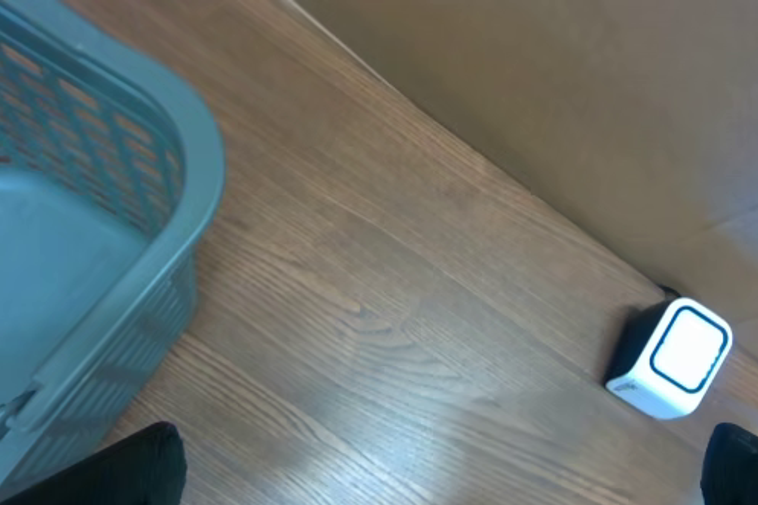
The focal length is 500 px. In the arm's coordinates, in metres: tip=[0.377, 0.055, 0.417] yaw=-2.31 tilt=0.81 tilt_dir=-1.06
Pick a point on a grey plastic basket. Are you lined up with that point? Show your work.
Grey plastic basket: pixel (69, 112)
Spot straight below the gripper: (295, 434)
Gap right in the picture ≈ -0.169 m
Gap up in the picture ≈ 0.195 m
Picture right, in the arm's axes = (cos(yaw), sin(yaw)) = (cos(-2.31), sin(-2.31)) = (-0.674, -0.739)
Picture up, in the arm's axes = (-sin(yaw), cos(yaw)) = (0.739, -0.674)
Move = gap right · picture right + gap up · picture up = -0.169 · (-0.674, -0.739) + 0.195 · (0.739, -0.674) = (0.258, -0.007) m
New position = tip + move = (0.377, 0.055) + (0.258, -0.007) = (0.635, 0.048) m
Distance to move = √(0.258² + (-0.007)²) = 0.258 m
Lined up (within 0.02 m)? 0.258 ≥ 0.02, so no
